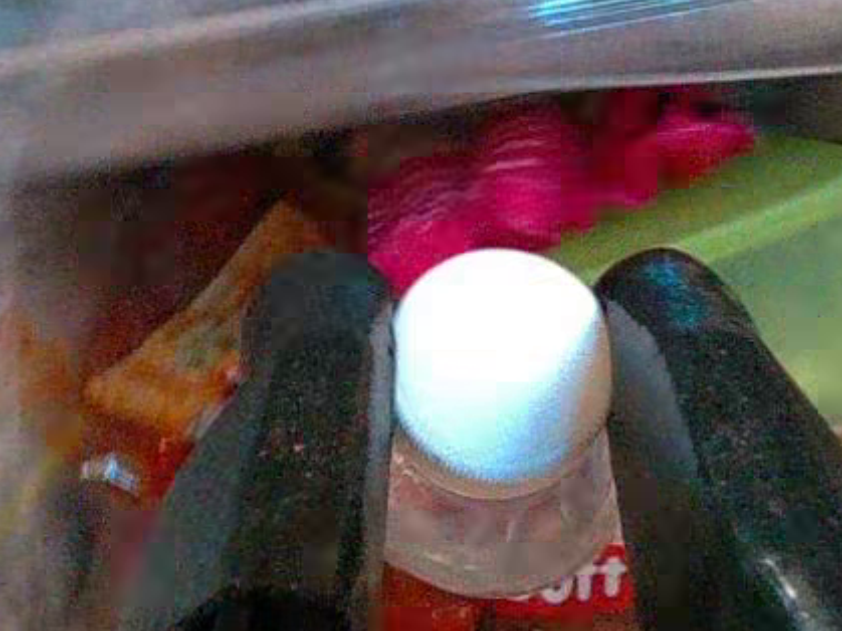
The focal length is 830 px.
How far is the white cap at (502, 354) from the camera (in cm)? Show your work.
True span ≈ 2.8 cm
Edges: (499, 249), (506, 494)
Span in the image = √((506 − 499)² + (494 − 249)²) = 245 px
Distance = focal length × true span ÷ span in the image = 830 × 2.8 ÷ 245 = 9.5 cm
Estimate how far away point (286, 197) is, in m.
0.305
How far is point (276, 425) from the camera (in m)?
0.065
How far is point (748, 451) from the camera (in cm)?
6.3
